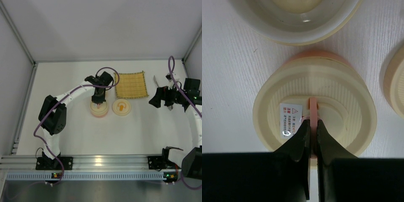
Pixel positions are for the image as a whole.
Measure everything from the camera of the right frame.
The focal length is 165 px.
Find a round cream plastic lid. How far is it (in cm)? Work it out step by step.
Position in the image: (343, 121)
Endpoints: (255, 98), (374, 105)
Span in pixels = √((374 - 255)² + (105 - 98)²) = 119 px
Physical span ≈ 10.6 cm
Distance = focal length × physical span / span in pixels = 165 × 10.6 / 119 = 14.7 cm
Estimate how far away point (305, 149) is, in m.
0.081
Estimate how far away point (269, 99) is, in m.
0.147
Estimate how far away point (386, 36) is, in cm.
17.5
